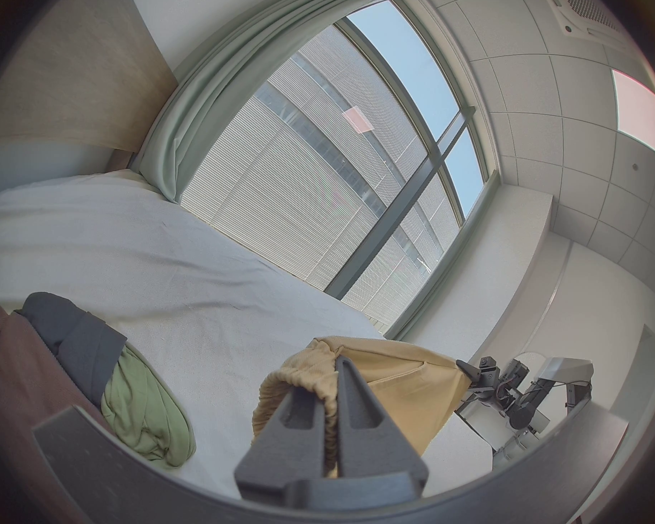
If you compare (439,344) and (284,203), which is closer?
(284,203)

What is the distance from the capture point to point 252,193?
100.4 centimetres

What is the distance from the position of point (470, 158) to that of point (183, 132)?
8.907 ft

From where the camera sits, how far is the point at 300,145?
101.9 centimetres

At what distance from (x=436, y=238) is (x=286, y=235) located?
1.60m

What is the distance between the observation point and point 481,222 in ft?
6.14

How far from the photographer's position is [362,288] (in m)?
1.62

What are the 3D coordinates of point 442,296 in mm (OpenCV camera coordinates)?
(1294, 392, 1874)

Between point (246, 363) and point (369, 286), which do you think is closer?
point (246, 363)

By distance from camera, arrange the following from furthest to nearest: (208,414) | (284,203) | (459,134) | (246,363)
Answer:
(459,134) → (284,203) → (246,363) → (208,414)

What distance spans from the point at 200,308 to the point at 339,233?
3.808 ft

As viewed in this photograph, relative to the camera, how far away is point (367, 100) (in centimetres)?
106.3

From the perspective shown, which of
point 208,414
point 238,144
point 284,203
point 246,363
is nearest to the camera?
point 208,414

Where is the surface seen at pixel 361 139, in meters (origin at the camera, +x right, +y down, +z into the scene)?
(0.244, -0.882, 1.175)

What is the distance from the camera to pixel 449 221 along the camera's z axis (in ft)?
6.16

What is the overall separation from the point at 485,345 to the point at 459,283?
0.78 m

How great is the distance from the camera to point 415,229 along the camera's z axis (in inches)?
64.86

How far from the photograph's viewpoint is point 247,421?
22.2cm

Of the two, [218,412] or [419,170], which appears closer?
[218,412]

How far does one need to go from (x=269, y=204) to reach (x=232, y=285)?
2.214ft

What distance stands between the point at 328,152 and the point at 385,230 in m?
0.74

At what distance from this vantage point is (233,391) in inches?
10.10

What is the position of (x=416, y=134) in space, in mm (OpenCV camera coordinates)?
(800, -1139, 1363)
